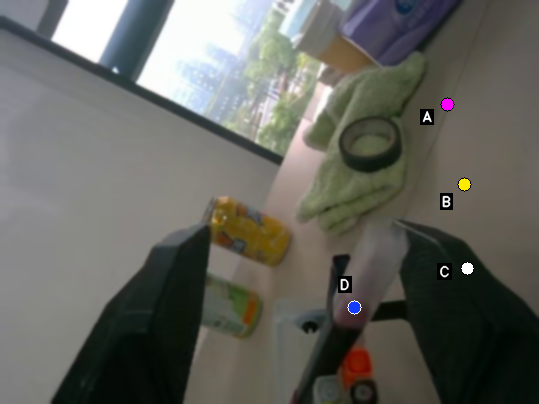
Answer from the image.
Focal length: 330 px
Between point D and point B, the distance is 15.9cm.
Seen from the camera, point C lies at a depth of 6.9cm.
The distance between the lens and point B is 20.2cm.
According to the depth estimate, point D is 8.3cm from the camera.
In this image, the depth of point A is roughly 25.2cm.
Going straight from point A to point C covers 22.4cm.
